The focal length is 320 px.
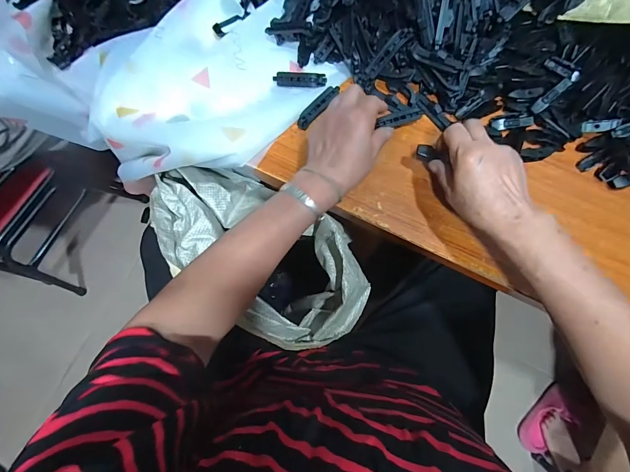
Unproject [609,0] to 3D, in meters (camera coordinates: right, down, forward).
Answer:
(0.353, -0.282, 0.378)

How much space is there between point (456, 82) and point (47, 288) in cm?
156.8

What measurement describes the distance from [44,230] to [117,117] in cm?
53.5

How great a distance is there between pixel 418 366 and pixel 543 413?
0.67 metres

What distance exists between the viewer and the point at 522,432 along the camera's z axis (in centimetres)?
87.6

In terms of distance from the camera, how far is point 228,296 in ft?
1.01

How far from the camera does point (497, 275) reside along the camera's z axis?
1.271ft

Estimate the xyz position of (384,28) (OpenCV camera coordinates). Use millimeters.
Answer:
(93, -277, 421)

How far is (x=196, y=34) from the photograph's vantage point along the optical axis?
1.437ft

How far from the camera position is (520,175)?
12.71 inches

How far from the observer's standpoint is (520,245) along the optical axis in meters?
0.30

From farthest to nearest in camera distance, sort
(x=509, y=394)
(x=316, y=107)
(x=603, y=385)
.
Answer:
1. (x=509, y=394)
2. (x=316, y=107)
3. (x=603, y=385)

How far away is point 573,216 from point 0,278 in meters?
1.61

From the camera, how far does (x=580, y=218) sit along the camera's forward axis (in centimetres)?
39.9

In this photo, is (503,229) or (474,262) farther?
(474,262)

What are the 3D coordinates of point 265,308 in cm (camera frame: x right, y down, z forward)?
(-7.7, 11.2, 48.8)

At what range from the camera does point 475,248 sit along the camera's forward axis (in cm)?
39.5

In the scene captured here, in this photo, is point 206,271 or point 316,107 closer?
point 206,271

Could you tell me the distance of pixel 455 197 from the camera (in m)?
0.34

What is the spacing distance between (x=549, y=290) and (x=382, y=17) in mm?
381

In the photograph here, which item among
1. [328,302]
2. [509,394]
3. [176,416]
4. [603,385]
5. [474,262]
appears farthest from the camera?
[509,394]

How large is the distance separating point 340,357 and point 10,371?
1.46 meters

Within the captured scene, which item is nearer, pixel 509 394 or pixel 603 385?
pixel 603 385
